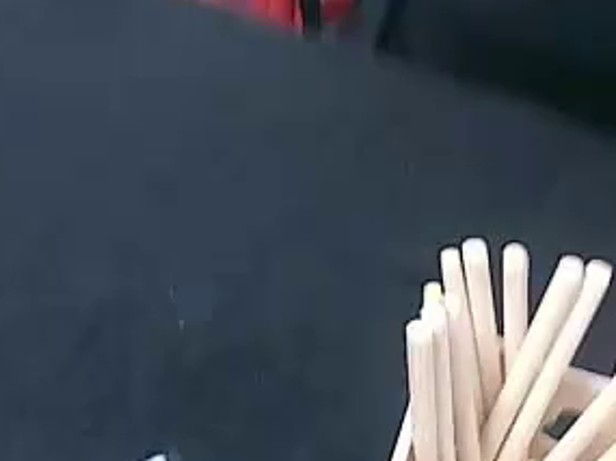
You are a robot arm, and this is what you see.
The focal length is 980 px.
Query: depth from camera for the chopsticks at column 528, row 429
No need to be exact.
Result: 11 inches
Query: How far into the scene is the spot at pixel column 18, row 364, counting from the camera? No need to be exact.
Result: 16 inches
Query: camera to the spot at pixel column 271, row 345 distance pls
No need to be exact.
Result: 17 inches
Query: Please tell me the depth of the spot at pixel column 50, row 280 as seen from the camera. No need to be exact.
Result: 18 inches
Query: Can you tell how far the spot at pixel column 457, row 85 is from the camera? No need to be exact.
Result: 22 inches
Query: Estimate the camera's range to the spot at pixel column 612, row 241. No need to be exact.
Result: 20 inches
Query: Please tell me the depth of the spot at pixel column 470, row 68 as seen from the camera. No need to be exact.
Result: 36 inches
